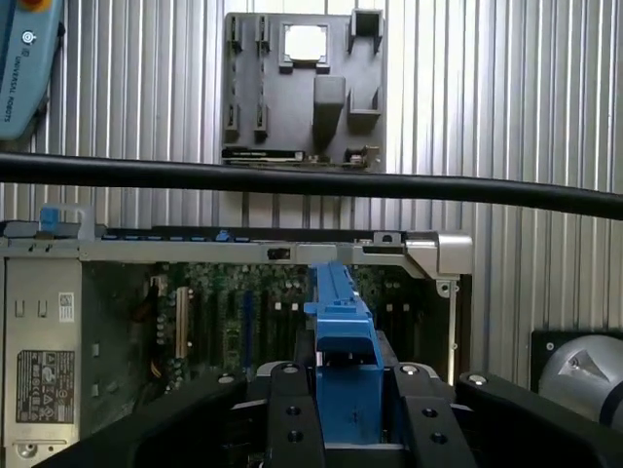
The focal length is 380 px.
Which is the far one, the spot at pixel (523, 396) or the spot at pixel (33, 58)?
the spot at pixel (33, 58)
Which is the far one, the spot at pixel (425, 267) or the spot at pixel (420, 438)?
the spot at pixel (425, 267)
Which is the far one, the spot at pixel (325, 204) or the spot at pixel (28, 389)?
the spot at pixel (325, 204)
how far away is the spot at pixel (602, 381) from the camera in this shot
around 44.7 cm
